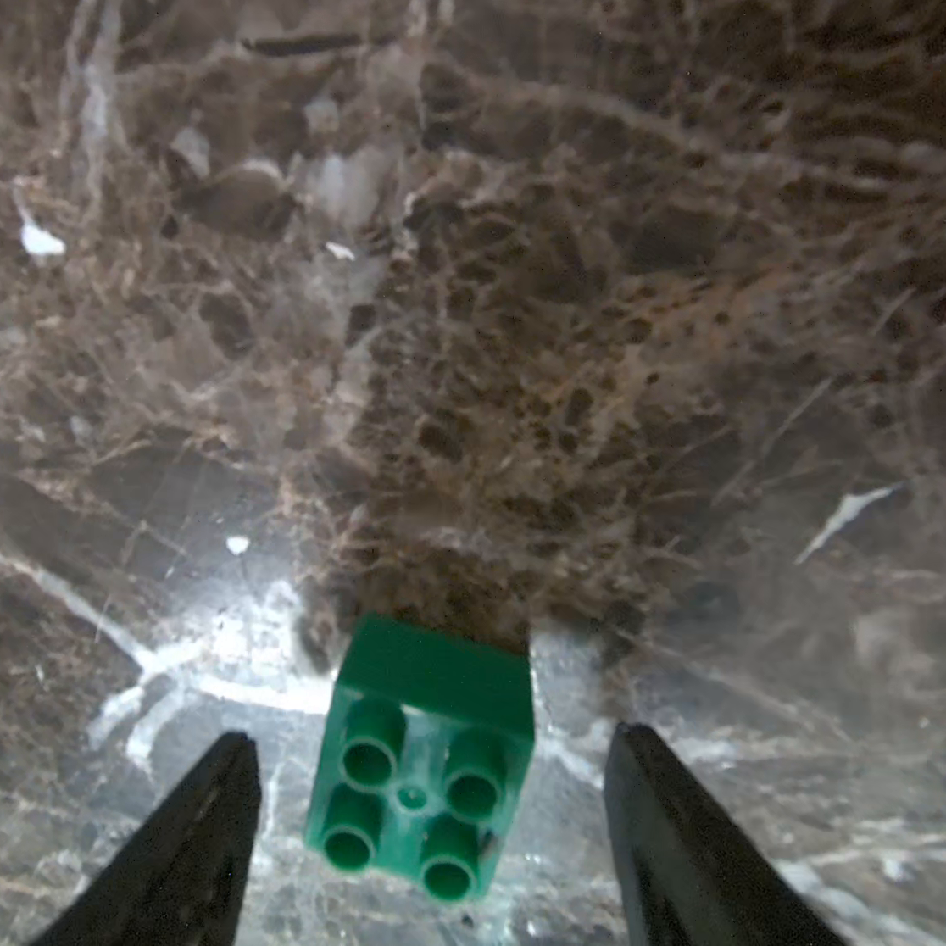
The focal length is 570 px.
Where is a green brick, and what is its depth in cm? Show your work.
Pixel: (430, 725)
Edges: (325, 733), (520, 789)
Size in the image = √((520 − 325)² + (789 − 733)²) = 203 px
True size ≈ 3.1 cm
Depth = focal length × true size ÷ size in the image = 570 × 3.1 ÷ 203 = 8.7 cm
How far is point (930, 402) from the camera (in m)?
0.086
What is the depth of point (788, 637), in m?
0.097
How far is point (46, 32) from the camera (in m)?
0.086
